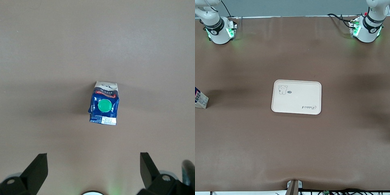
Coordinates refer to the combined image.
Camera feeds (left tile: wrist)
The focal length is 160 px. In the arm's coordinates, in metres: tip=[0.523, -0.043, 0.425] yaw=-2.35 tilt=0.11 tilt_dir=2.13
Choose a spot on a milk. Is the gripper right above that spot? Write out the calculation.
Milk: pixel (104, 106)
Spot straight below the gripper: (101, 102)
Gap right in the image ~ 0.008 m
Gap up in the image ~ -0.012 m
Image right, in the arm's axes = (cos(yaw), sin(yaw)) = (cos(-2.35), sin(-2.35)) = (-0.703, -0.711)
Image up, in the arm's axes = (-sin(yaw), cos(yaw)) = (0.711, -0.703)
Move = gap right * image right + gap up * image up = 0.008 * (-0.703, -0.711) + (-0.012) * (0.711, -0.703) = (-0.014, 0.003) m
Target = tip + move = (0.523, -0.043) + (-0.014, 0.003) = (0.509, -0.040) m
Length of the move = sqrt((-0.014)**2 + 0.003**2) = 0.014 m
Lined up (within 0.02 m)? 0.014 < 0.02, so yes
